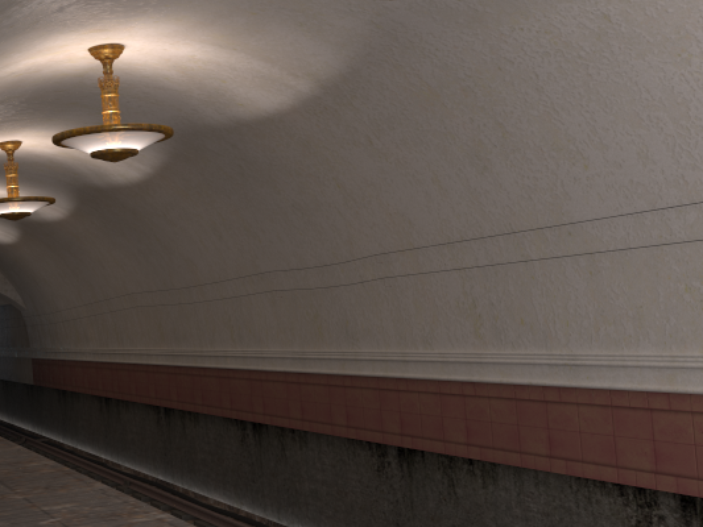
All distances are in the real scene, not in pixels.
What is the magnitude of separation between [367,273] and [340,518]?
10.2 feet

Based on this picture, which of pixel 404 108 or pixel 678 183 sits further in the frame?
pixel 404 108

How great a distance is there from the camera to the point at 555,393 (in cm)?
919

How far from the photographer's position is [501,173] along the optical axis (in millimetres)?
8967

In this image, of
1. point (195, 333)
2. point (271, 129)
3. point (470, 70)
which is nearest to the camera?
point (470, 70)

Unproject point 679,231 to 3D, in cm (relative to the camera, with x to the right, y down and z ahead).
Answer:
(206, -20, 769)

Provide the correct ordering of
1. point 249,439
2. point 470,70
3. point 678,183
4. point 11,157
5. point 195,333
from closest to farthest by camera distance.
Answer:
point 678,183 < point 470,70 < point 11,157 < point 249,439 < point 195,333

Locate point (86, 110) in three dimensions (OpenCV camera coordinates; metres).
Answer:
(-2.79, -1.62, 12.13)

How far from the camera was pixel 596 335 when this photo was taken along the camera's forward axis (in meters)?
8.68

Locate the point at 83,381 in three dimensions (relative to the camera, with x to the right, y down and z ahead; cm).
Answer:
(-550, 243, 2365)

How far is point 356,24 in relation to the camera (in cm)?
841

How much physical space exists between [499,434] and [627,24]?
162 inches

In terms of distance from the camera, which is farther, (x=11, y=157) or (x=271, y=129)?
(x=11, y=157)

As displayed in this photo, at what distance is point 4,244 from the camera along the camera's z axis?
79.0ft

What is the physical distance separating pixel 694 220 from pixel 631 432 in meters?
1.72

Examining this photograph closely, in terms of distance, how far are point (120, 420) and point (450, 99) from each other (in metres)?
14.3

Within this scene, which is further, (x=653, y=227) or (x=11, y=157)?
(x=11, y=157)

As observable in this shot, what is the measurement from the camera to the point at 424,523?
11.4 m

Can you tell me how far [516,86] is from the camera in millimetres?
8103

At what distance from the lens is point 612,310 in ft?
27.8

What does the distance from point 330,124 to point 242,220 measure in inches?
140

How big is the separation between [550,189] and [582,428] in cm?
182

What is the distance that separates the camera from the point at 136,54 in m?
9.88
